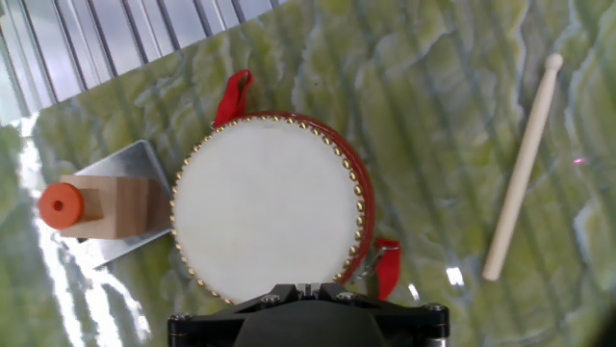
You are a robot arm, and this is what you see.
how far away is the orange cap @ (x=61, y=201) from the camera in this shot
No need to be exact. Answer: Roughly 39 cm.
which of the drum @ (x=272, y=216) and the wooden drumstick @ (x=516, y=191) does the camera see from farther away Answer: The wooden drumstick sits farther back.
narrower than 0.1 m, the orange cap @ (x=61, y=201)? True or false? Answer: True.
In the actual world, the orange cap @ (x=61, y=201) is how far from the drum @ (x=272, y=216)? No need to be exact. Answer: Around 19 cm.
